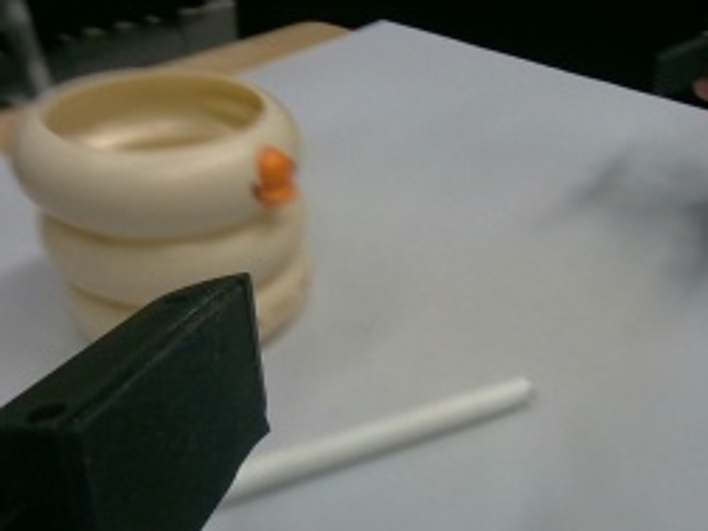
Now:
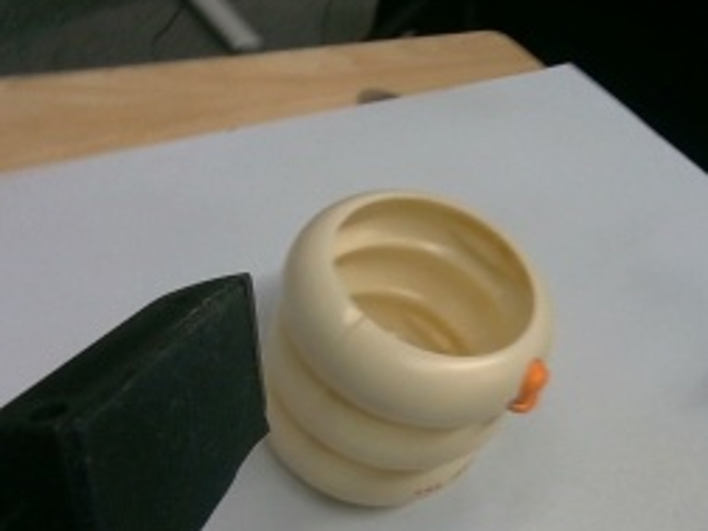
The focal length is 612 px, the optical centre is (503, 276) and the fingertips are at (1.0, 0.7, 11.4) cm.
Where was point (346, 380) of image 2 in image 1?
[101, 217]
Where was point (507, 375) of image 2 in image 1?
[240, 160]
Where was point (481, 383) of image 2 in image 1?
[212, 170]
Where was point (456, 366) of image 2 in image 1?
[193, 163]
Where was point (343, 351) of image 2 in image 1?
[91, 191]
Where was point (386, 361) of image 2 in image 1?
[130, 181]
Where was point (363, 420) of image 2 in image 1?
[124, 251]
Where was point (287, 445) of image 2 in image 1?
[82, 316]
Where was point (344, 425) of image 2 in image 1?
[110, 266]
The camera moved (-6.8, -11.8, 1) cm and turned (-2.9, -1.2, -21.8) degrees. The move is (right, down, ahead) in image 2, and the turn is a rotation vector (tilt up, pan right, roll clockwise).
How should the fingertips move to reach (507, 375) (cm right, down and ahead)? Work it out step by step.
In image 1: (240, 160)
Lens distortion: small
Corrected for the turn = (240, 160) rotated by (2.9, 1.2, 21.8) degrees = (319, 41)
Shift in y = 41 − 375 = -334 px
Pixels from centre = 41 − 276 = -235 px
Depth = (focal length × move down − pixels from centre × move ahead) / shift = (612 × (-11.8) − (-235) × 1) / (-334) = (-7221.6 − (-235)) / (-334) = -6986.6 / (-334) = 20.9 cm
Right of the camera = (x − centre x) × depth / focal length = (507 − 503) × 20.9 / 612 = 0.1 cm
Down from the camera = (y − centre y) × depth / focal length = (375 − 276) × 20.9 / 612 = 3.4 cm
Offset = (right, down, depth) − fingertips = (0.1, 3.4, 20.9) − (1.0, 0.7, 11.4) = (-0.9, 2.7, 9.5) cm
Is that point where the fingertips would close? no
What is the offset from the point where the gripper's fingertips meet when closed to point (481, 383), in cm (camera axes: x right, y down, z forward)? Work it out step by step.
In image 1: (212, 170)
Lens distortion: small
Corrected for the turn = (212, 170) rotated by (2.9, 1.2, 21.8) degrees = (289, 40)
Shift in y = 40 − 383 = -343 px
Pixels from centre = 40 − 276 = -236 px
Depth = (focal length × move down − pixels from centre × move ahead) / shift = (612 × (-11.8) − (-236) × 1) / (-343) = (-7221.6 − (-236)) / (-343) = -6985.6 / (-343) = 20.4 cm
Right of the camera = (x − centre x) × depth / focal length = (481 − 503) × 20.4 / 612 = -0.7 cm
Down from the camera = (y − centre y) × depth / focal length = (383 − 276) × 20.4 / 612 = 3.6 cm
Offset = (right, down, depth) − fingertips = (-0.7, 3.6, 20.4) − (1.0, 0.7, 11.4) = (-1.7, 2.9, 9.0) cm
Is that point where the fingertips would close? no
